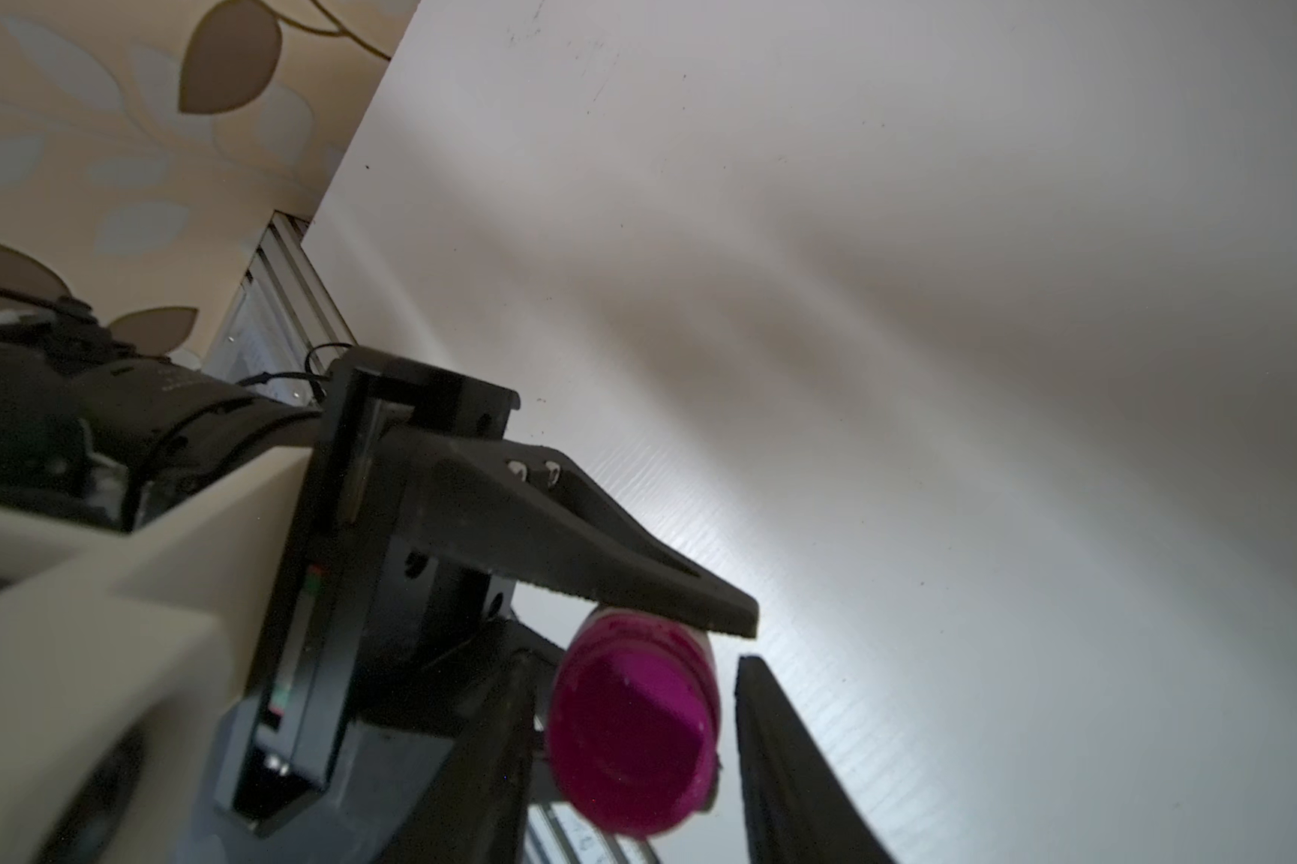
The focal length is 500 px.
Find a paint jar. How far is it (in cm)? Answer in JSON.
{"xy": [653, 684], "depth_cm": 9.3}
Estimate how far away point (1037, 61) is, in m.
0.209
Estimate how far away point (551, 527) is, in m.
0.101
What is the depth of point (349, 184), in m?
0.454
